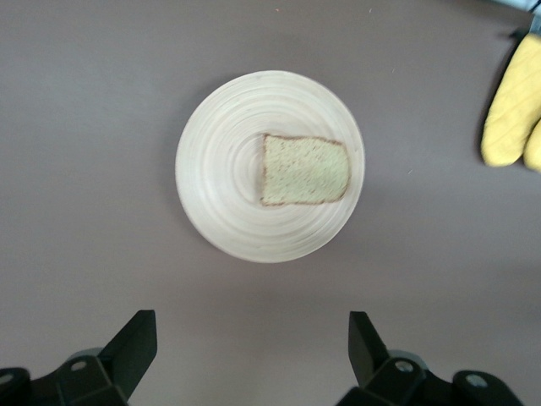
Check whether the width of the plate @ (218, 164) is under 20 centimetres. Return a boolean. false
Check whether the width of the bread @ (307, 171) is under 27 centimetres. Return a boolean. true
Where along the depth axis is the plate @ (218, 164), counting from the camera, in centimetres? 52.7
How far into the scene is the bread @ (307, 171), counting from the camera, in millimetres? 535
